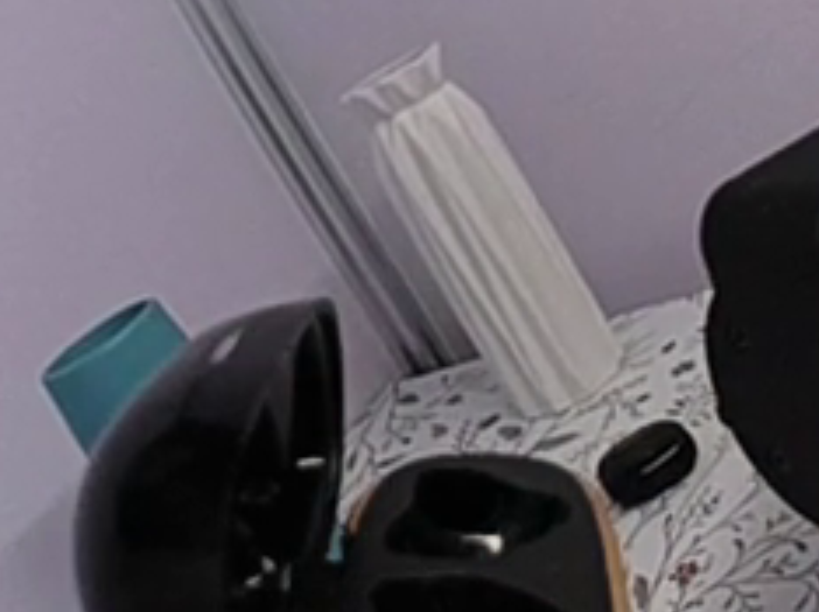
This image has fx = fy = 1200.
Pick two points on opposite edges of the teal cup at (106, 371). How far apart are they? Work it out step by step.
Actual span ≈ 7.3 cm
Opposite edges: (63, 415), (167, 311)
Apparent span = sqrt((167 - 63)^2 + (415 - 311)^2) = 147 px
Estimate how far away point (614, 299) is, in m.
0.91
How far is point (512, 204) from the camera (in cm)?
73.2
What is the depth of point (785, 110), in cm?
78.0
